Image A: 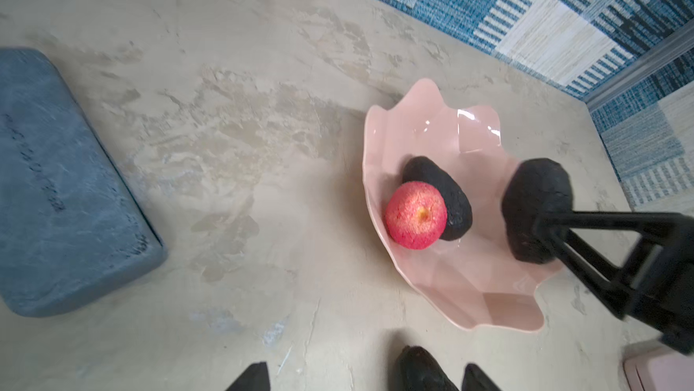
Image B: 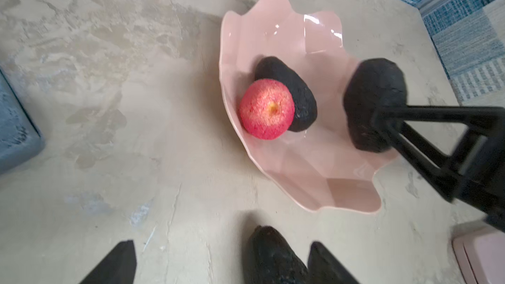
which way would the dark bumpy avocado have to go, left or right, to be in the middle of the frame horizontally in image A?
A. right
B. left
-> B
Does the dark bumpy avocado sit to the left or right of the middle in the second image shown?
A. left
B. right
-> B
